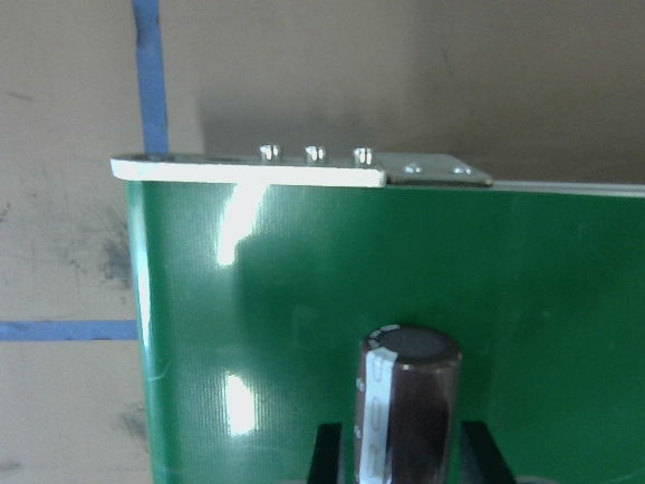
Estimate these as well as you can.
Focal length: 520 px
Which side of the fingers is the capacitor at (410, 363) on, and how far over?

For the capacitor: 0.2 cm right.

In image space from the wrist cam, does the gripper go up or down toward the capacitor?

Needs to go up.

